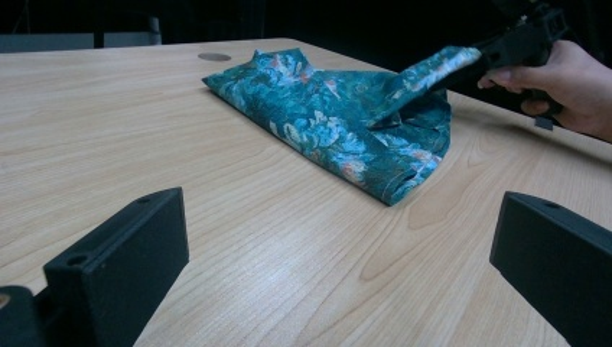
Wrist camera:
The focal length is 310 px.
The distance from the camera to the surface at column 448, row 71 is 31 centimeters.
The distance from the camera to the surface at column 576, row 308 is 7 centimeters.
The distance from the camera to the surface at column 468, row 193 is 25 centimeters.
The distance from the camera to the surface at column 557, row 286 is 7 centimeters.
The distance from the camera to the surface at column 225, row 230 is 18 centimeters.
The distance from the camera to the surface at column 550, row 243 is 7 centimeters.
